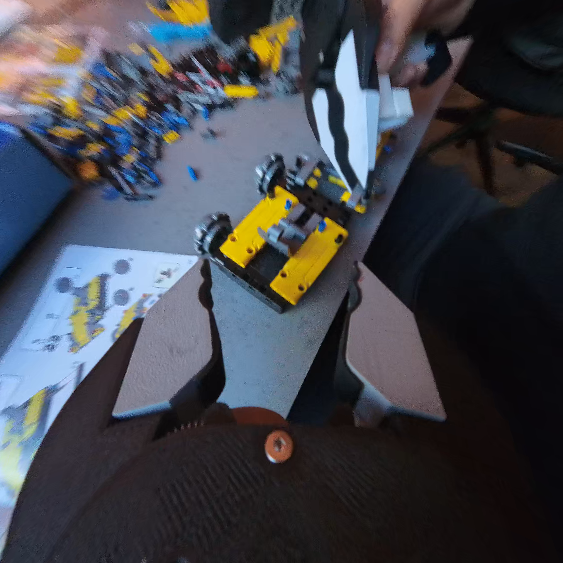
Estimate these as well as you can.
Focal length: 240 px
The depth of the point at [378, 255] is 319 millimetres.
In camera coordinates, the point at [533, 331] has a depth of 157 millimetres.
The additional distance from the camera to the point at [47, 322], beyond the point at [90, 391], is 126 millimetres.
Of the point at [234, 251] and the point at [132, 259], the shallower in depth is the point at [234, 251].
